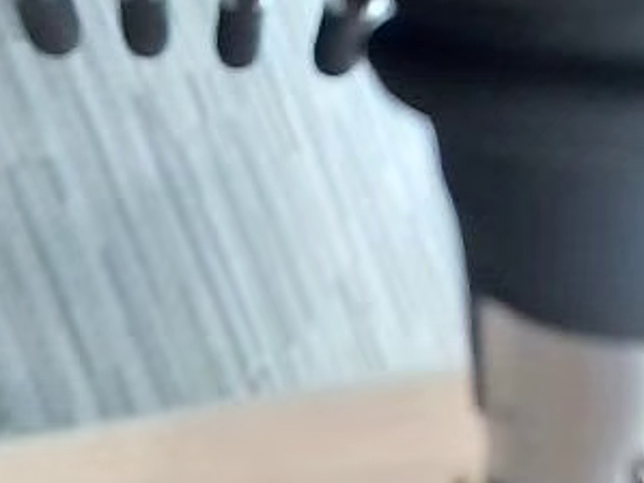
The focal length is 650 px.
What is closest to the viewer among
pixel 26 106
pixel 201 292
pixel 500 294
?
pixel 500 294

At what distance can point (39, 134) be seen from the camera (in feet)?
2.85

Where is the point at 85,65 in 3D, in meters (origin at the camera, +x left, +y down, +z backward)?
(0.384, -0.286, -0.995)

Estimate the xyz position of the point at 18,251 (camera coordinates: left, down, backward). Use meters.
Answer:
(0.386, 0.012, -0.789)

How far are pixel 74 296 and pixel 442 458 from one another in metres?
0.80

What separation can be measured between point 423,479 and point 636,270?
0.315 feet

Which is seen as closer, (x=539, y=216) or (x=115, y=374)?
(x=539, y=216)

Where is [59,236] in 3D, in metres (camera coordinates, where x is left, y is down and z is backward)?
(0.360, -0.009, -0.855)

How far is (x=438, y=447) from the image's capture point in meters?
0.14

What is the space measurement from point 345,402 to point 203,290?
3.267ft

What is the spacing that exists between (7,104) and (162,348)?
423mm

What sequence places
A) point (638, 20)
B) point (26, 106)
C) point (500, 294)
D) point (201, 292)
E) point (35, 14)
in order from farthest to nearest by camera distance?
1. point (201, 292)
2. point (26, 106)
3. point (35, 14)
4. point (500, 294)
5. point (638, 20)

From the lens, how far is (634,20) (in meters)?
0.04

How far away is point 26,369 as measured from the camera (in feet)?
2.50

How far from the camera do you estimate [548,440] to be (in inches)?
2.87

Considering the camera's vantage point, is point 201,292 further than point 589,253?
Yes

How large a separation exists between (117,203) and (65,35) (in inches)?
34.54

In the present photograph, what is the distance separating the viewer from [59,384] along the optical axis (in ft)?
2.62

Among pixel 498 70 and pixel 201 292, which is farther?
pixel 201 292

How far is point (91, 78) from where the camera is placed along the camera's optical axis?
3.272ft

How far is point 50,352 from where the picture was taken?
0.80m

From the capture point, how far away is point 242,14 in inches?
5.50

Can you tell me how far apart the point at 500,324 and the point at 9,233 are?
82.8 centimetres
